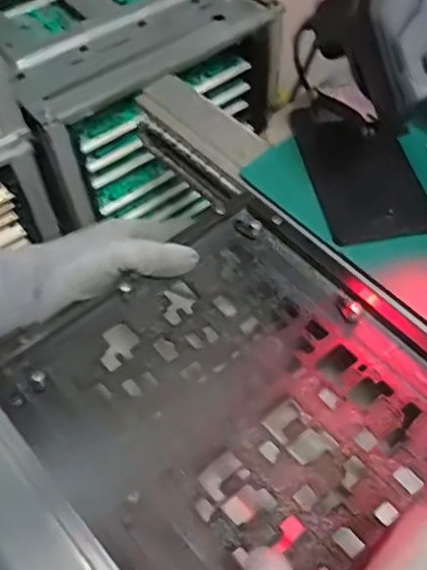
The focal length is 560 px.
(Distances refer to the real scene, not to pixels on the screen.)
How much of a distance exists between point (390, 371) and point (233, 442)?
0.375ft

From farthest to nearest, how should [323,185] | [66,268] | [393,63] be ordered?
[323,185] → [66,268] → [393,63]

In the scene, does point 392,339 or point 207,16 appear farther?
point 207,16

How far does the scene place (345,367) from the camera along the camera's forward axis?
14.45 inches

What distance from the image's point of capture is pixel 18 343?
1.238ft

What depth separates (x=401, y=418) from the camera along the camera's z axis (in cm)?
34.5

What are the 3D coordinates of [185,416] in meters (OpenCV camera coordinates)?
(-0.017, 0.086, 0.357)

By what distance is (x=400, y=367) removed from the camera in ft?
1.198

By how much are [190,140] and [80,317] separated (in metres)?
0.190

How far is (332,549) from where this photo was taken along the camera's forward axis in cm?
30.3

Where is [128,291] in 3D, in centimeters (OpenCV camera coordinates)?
(-5.9, 0.6, 40.2)

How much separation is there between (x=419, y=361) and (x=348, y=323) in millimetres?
54

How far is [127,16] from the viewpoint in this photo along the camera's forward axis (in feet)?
2.213

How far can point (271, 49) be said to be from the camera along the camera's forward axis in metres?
0.690

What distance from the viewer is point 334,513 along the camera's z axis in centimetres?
31.6

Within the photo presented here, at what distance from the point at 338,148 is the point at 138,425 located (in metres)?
0.273

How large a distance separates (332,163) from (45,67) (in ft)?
1.125

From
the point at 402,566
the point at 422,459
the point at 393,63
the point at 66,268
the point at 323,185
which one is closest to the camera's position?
the point at 402,566

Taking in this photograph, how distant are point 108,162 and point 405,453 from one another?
1.583ft

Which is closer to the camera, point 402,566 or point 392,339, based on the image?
point 402,566

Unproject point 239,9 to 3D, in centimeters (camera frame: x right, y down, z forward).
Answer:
(3.2, -32.0, 69.0)

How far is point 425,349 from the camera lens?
367mm

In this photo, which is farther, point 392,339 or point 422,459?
point 392,339
